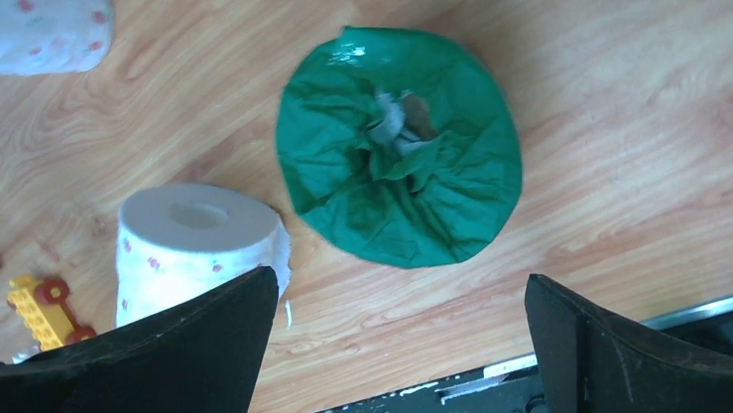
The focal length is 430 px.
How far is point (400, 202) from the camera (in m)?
0.201
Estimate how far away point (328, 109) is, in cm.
18.2
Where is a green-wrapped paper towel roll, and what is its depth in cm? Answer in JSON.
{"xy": [398, 144], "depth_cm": 19.0}
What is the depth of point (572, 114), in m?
0.278
